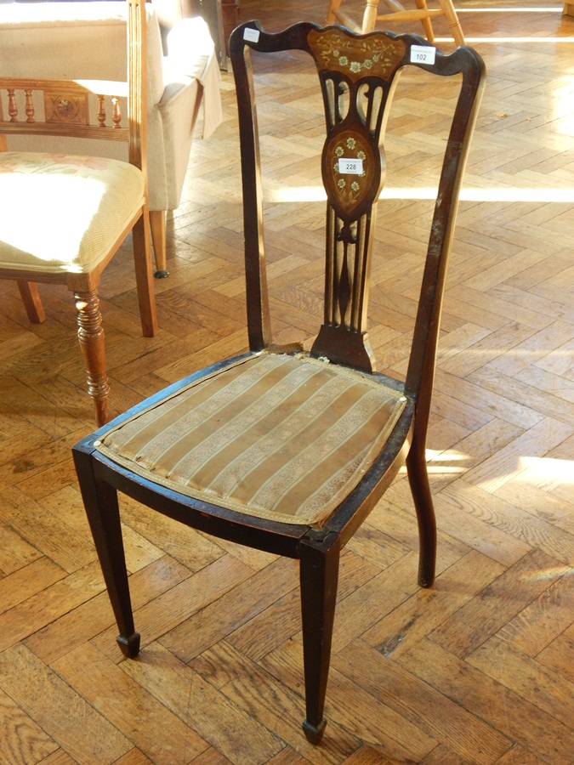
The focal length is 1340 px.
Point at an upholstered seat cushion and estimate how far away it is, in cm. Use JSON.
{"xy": [264, 437], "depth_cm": 201.9}
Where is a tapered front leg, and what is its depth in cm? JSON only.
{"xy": [318, 625], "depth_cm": 193.3}
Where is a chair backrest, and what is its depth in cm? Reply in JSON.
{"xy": [355, 179], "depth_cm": 208.9}
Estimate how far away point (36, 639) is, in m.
2.281
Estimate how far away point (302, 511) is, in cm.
190.1
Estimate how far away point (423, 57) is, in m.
1.927
